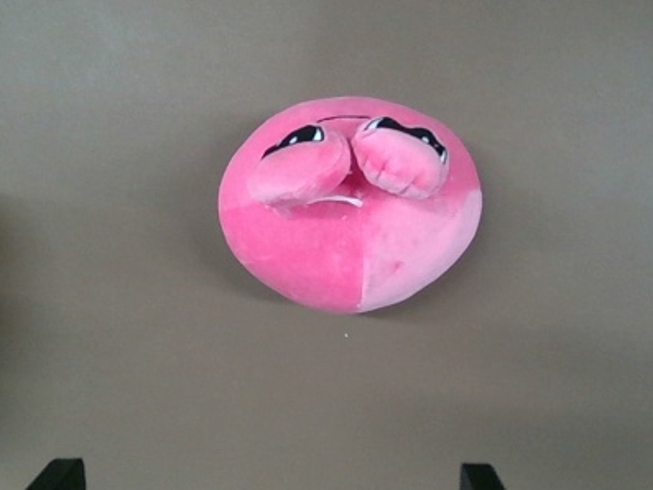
Prompt: Test: the toy located at x=352, y=194 width greater than 42 centimetres? Answer yes or no.
Response: no

Prompt: Depth estimate for the toy located at x=352, y=194, please. Report lengths in cm. A rough figure will do. Spell it out.
Response: thirty-nine centimetres

